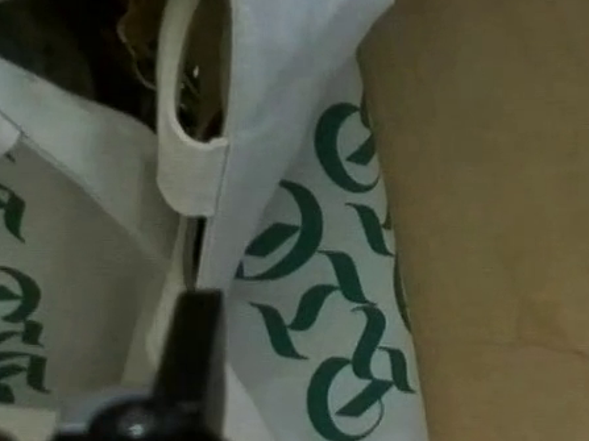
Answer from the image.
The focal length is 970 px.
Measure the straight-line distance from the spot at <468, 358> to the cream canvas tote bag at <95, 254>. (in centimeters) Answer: 16.5 cm
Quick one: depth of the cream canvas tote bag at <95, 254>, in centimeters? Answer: 36.5 cm
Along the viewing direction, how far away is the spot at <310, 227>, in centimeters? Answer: 36.5 cm
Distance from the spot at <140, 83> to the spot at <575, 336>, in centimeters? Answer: 20.9 cm
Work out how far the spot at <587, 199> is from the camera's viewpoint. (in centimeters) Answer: 38.1 cm
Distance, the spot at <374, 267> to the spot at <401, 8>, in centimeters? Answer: 10.2 cm
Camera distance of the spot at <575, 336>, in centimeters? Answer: 40.0 cm
